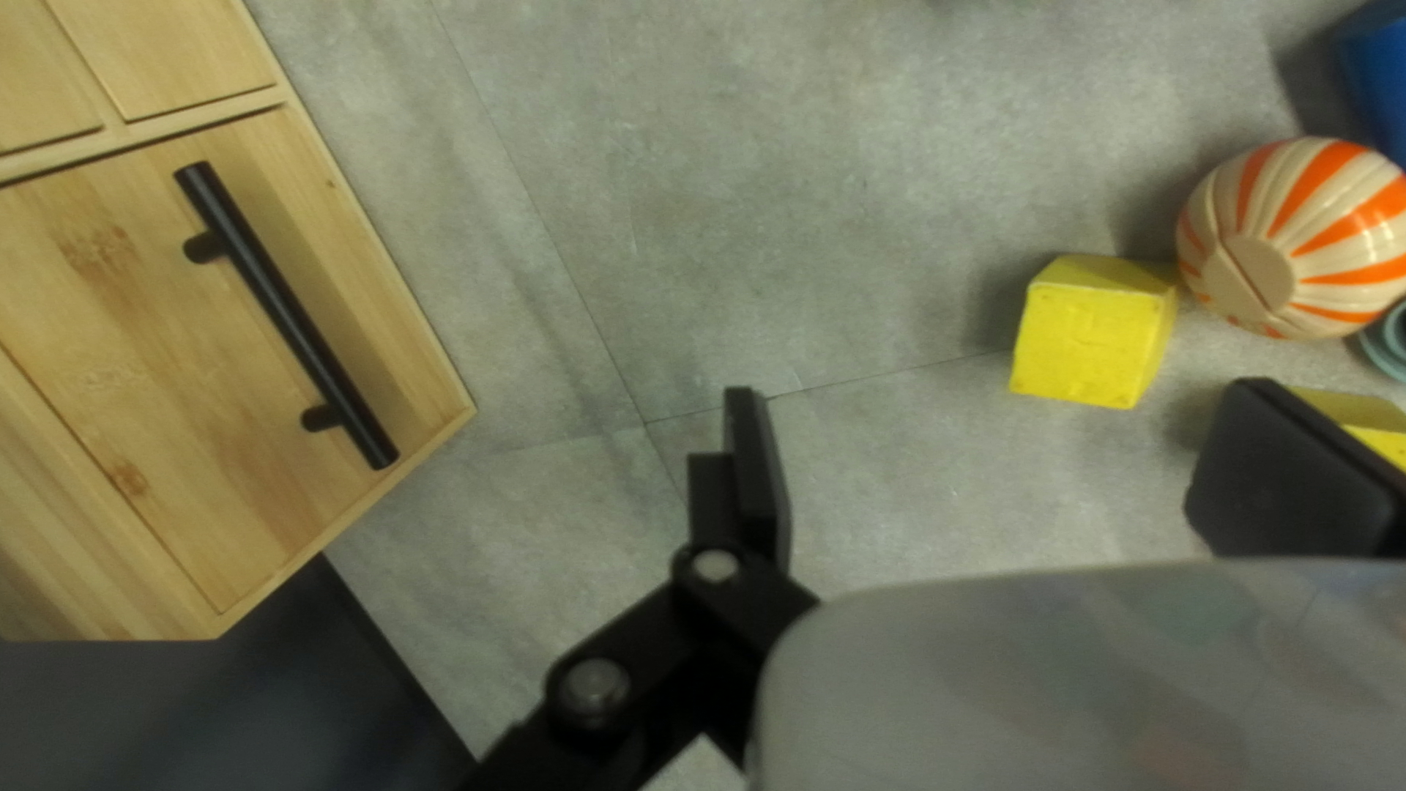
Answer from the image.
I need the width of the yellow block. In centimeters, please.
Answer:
4.3 cm
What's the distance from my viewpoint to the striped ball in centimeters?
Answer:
19.4 cm
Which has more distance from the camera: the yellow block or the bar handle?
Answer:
the bar handle
